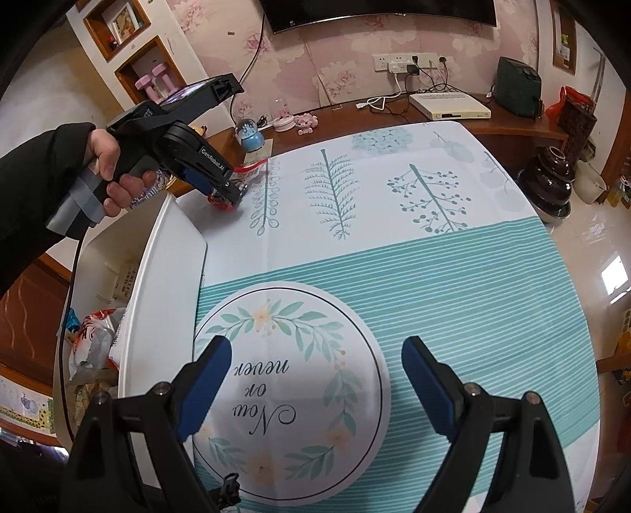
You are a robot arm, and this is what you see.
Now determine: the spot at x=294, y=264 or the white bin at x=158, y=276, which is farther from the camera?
the spot at x=294, y=264

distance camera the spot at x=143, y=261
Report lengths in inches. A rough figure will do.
6 in

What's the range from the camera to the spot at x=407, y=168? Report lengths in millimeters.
249 mm

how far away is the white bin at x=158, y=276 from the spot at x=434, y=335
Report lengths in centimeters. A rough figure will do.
23 cm

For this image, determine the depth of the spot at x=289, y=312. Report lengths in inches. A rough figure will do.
8 in

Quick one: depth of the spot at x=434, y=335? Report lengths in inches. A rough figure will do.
6 in

